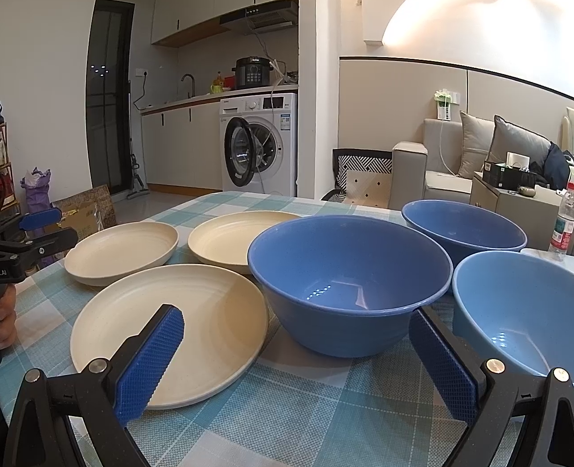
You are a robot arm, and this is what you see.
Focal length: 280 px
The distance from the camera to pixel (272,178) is 1.87 m.
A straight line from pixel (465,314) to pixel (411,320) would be 0.06 m long.
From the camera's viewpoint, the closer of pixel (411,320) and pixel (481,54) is pixel (411,320).
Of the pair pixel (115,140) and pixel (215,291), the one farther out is pixel (115,140).
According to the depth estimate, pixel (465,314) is 0.13 m from the camera.
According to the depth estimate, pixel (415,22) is 1.48 m from the camera.
